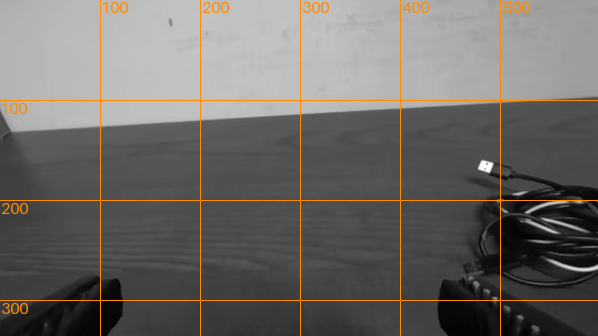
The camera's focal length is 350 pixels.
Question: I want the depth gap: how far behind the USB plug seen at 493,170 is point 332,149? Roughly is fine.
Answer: 123 mm

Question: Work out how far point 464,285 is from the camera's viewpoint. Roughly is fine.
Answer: 93 mm

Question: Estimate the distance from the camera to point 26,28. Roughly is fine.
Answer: 544 mm

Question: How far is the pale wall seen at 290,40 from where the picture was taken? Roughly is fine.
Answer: 559 mm

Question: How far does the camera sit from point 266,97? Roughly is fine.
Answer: 606 mm

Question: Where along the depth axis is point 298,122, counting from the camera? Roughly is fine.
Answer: 588 mm

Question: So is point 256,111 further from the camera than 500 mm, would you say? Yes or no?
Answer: yes

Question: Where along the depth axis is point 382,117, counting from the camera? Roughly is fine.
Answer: 584 mm

